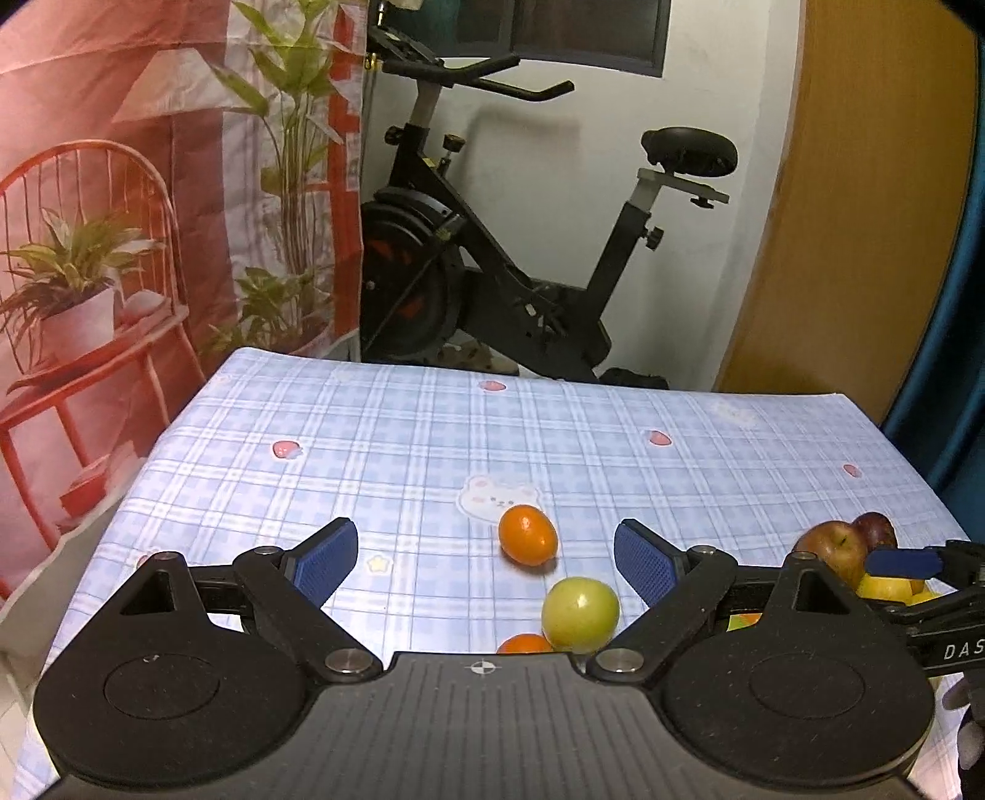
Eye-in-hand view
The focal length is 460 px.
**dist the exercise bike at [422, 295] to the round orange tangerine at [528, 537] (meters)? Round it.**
1.01 meters

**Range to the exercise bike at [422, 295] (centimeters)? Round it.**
120 centimeters

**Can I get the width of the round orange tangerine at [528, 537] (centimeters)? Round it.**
4 centimeters

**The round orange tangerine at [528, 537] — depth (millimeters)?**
290 millimeters

